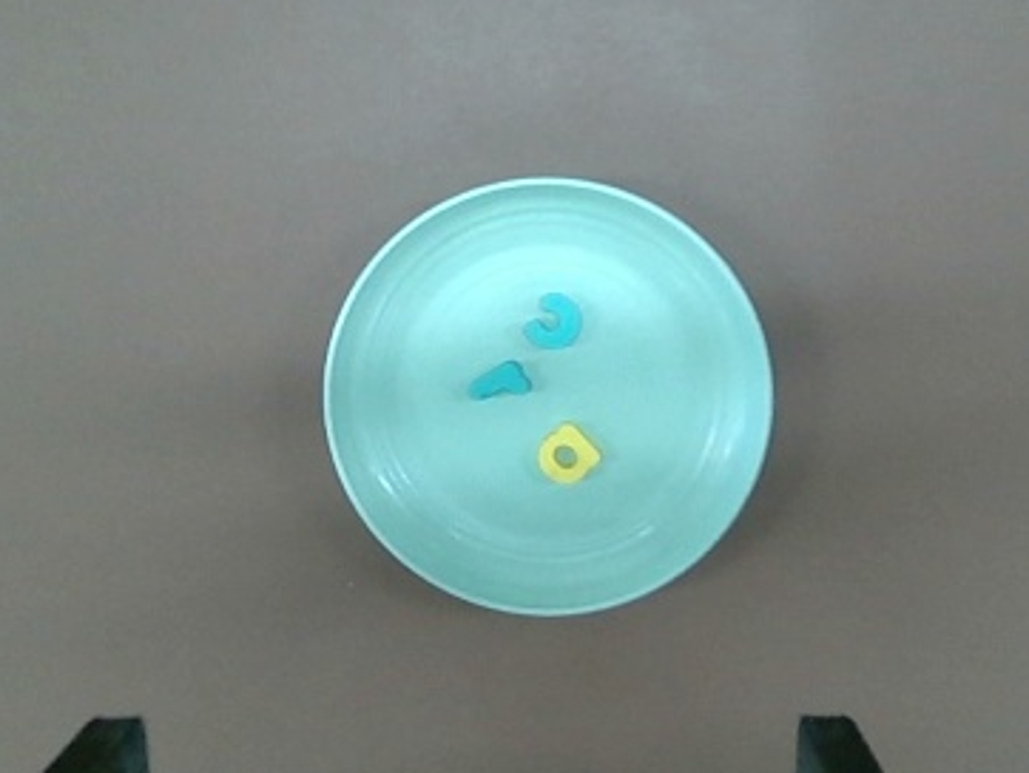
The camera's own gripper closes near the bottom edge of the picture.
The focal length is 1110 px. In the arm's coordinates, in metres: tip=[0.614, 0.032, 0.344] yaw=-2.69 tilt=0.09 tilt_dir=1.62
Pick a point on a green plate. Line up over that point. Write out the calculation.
Green plate: pixel (541, 311)
Where the gripper would land: (548, 336)
Gap right in the picture ≈ -0.003 m
Gap up in the picture ≈ 0.012 m
Picture right, in the arm's axes = (cos(yaw), sin(yaw)) = (cos(-2.69), sin(-2.69)) = (-0.900, -0.436)
Picture up, in the arm's axes = (-sin(yaw), cos(yaw)) = (0.436, -0.900)
Move = gap right × picture right + gap up × picture up = -0.003 × (-0.900, -0.436) + 0.012 × (0.436, -0.900) = (0.008, -0.009) m
New position = tip + move = (0.614, 0.032) + (0.008, -0.009) = (0.622, 0.023) m
Distance to move = √(0.008² + (-0.009)²) = 0.012 m
Lined up already (within 0.02 m)? 0.012 < 0.02, so yes
